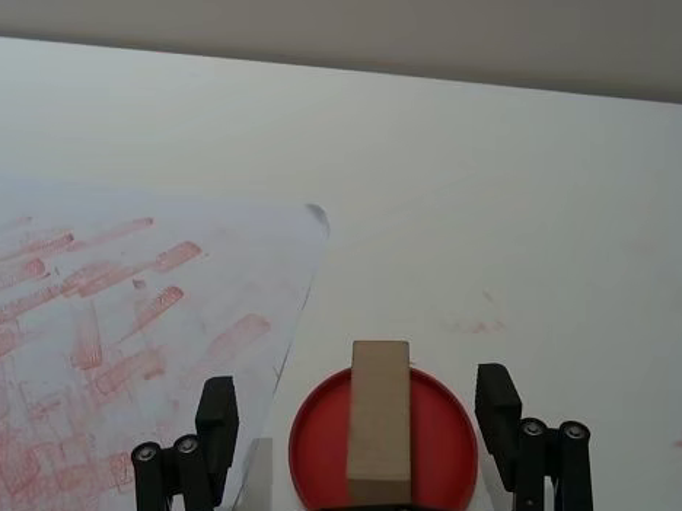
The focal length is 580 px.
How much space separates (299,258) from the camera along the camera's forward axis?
27.1cm

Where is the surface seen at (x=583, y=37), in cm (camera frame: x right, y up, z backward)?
(13.3, 12.0, -31.0)

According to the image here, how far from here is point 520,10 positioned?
1.016ft

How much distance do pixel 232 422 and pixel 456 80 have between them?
0.260 meters

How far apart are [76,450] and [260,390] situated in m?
0.070

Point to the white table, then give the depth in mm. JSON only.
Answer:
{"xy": [576, 211], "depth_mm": 274}

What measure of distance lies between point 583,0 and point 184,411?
280 mm

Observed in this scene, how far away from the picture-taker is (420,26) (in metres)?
0.333

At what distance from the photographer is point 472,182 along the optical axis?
0.290m

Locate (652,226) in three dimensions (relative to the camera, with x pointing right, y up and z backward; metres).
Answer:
(0.145, 0.014, -0.266)

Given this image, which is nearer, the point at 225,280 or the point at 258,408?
the point at 258,408

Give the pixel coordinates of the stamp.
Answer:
(381, 418)

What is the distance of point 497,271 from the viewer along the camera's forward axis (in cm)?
25.9

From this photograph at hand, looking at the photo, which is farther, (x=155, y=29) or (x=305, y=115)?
(x=155, y=29)

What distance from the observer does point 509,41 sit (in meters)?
0.324

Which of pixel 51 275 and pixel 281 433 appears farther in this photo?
pixel 51 275

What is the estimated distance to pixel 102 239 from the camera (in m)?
0.282

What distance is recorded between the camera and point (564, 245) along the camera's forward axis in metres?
0.264

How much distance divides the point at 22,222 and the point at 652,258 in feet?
1.003
